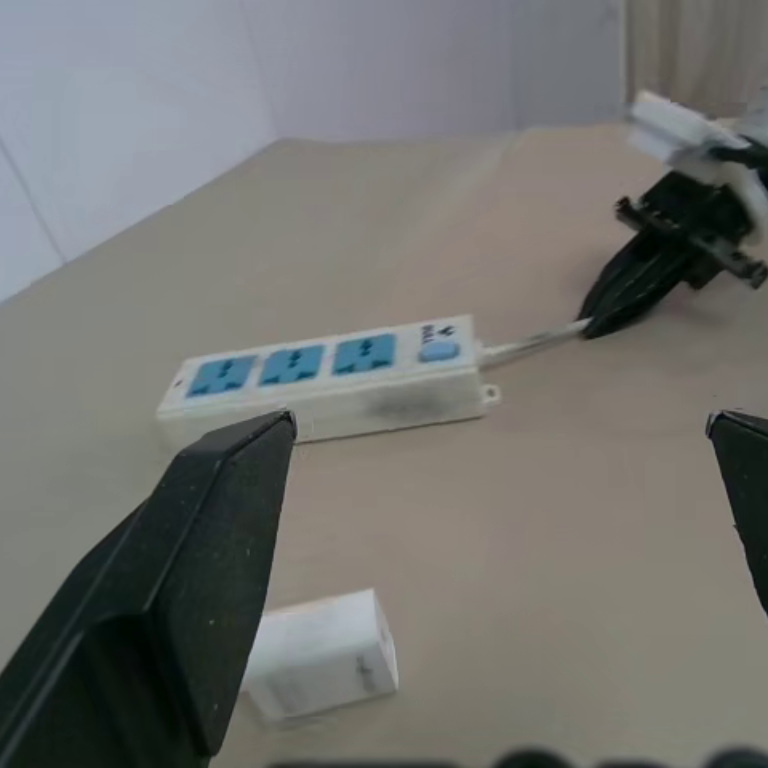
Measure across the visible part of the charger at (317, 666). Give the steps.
Real size ≈ 3.6 cm
Edge pixels: (304, 603), (327, 709)
Size in the image = sqrt((327 - 304)^2 + (709 - 603)^2) = 108 px
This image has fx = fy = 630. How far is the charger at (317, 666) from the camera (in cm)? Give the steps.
Distance = focal length * real size / size in the image = 630 * 3.6 / 108 = 21.0 cm
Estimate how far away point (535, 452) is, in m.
0.297
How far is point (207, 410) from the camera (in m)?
0.323
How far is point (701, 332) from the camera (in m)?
0.350
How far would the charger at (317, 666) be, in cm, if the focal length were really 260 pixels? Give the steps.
Distance = focal length * real size / size in the image = 260 * 3.6 / 108 = 8.7 cm
